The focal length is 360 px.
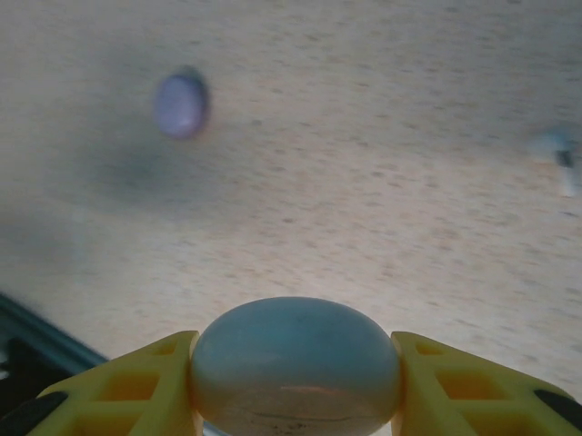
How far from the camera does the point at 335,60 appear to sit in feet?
0.733

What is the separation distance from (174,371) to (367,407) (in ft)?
0.129

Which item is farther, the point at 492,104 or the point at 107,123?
the point at 107,123

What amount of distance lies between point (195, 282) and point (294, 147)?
0.474ft

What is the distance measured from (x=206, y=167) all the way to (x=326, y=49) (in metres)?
0.127

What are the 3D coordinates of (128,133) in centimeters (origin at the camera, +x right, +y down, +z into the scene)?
(-15.4, -8.4, 33.3)

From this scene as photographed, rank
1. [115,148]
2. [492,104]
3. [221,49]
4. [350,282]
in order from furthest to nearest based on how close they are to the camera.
[115,148] > [221,49] > [350,282] > [492,104]

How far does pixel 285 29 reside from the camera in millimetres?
239

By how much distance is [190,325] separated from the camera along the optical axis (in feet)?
1.019

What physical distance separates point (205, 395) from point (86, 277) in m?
0.382

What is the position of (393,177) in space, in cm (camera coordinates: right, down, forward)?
(6.0, -2.6, 21.1)

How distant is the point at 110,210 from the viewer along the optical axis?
0.357 meters

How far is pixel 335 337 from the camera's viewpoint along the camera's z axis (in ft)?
0.225

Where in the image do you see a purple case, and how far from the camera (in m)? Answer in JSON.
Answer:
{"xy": [180, 104], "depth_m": 0.268}

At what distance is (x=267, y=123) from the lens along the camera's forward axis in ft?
0.830

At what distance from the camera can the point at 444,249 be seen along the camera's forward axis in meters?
0.200

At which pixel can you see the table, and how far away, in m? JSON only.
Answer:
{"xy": [364, 200], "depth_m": 0.221}

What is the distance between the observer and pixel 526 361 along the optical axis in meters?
0.183

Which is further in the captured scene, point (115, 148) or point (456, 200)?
point (115, 148)

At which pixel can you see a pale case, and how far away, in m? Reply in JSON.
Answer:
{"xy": [296, 359], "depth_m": 0.066}
